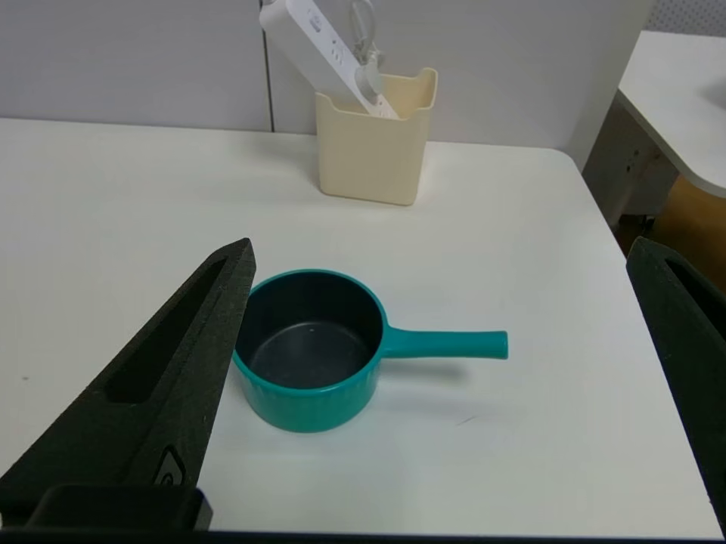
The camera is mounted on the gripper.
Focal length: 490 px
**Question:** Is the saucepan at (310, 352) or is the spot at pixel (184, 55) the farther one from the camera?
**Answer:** the spot at pixel (184, 55)

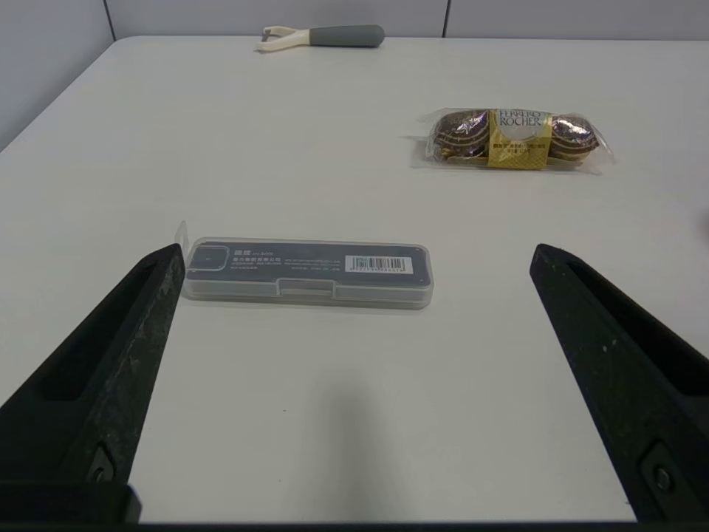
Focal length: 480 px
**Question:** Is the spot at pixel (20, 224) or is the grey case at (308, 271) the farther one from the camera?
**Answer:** the spot at pixel (20, 224)

